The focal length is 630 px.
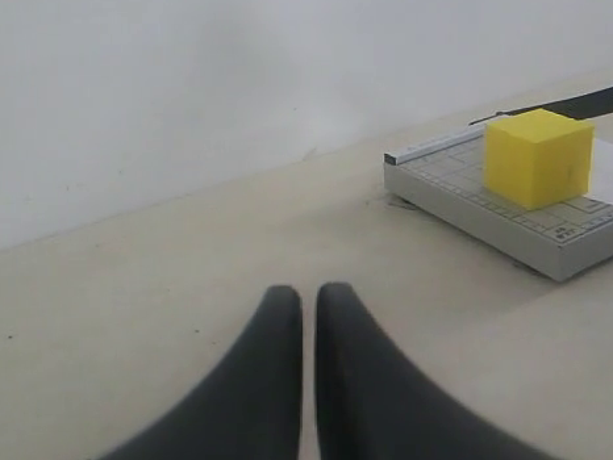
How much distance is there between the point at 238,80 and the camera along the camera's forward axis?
690mm

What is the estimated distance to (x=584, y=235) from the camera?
18.96 inches

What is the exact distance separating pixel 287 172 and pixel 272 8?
18.6 cm

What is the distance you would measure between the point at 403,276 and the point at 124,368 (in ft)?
0.743

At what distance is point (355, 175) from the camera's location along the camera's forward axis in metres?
0.709

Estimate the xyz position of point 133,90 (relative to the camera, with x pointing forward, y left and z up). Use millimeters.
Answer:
(642, 178, 144)

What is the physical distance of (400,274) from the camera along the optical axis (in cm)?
52.8

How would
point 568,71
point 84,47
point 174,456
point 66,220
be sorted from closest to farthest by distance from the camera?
1. point 174,456
2. point 84,47
3. point 66,220
4. point 568,71

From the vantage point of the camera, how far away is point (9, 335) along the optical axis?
510 millimetres

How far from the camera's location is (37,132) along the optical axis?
617 millimetres

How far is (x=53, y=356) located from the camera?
0.482m

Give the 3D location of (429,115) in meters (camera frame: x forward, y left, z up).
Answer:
(0.835, -0.164, 0.153)

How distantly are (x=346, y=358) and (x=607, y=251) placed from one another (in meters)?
0.474

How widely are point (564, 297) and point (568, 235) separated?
46mm

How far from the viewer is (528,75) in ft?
2.910

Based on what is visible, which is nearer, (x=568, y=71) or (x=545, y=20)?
(x=545, y=20)

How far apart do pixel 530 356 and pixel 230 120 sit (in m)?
0.416

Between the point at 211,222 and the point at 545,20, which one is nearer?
the point at 211,222

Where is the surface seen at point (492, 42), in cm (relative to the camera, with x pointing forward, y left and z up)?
(83.4, -24.8, 25.0)

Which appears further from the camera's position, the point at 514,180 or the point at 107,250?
the point at 107,250

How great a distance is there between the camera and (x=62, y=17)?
1.917 ft

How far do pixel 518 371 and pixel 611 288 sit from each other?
121mm

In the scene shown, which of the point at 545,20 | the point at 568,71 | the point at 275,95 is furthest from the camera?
the point at 568,71
